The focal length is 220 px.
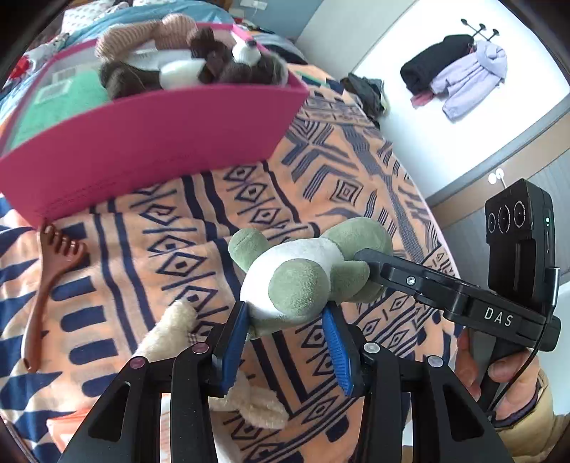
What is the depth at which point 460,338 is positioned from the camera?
0.130 metres

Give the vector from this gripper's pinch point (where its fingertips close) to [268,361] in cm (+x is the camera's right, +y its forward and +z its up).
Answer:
(-1.6, 5.0, -6.4)

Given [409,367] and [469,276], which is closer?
[409,367]

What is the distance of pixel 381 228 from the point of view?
156 millimetres

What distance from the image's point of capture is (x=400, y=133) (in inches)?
48.72

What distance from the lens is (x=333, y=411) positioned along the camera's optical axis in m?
0.185

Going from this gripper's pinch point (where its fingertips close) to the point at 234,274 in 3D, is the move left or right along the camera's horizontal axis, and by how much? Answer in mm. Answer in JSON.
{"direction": "left", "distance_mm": 46}

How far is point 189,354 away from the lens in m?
0.073

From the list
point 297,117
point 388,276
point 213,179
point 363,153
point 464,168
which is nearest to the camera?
point 388,276

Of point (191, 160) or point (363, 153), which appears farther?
point (363, 153)

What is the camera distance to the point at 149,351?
112mm

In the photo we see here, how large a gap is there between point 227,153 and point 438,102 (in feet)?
4.961

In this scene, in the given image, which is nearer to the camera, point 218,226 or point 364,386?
point 364,386

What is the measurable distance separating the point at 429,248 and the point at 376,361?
38.4 centimetres

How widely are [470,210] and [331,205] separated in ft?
4.457

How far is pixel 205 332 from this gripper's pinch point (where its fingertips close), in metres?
0.083

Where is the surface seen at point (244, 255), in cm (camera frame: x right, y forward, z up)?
(-2.9, 15.1, -0.3)

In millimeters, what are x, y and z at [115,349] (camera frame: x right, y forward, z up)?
(-139, 126, -80)

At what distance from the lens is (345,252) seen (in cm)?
14.8

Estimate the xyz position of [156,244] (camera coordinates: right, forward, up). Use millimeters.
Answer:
(-114, 168, 6)

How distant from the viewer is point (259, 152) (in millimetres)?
229

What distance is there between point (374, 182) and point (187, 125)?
0.285 meters

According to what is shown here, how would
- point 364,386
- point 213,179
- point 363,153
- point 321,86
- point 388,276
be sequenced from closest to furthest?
point 364,386, point 388,276, point 213,179, point 363,153, point 321,86

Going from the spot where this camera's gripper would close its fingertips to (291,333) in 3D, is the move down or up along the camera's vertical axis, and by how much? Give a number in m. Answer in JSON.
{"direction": "down", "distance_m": 0.044}

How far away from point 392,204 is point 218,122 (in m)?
0.299

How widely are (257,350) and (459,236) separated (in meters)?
1.540

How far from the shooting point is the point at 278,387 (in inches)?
6.88
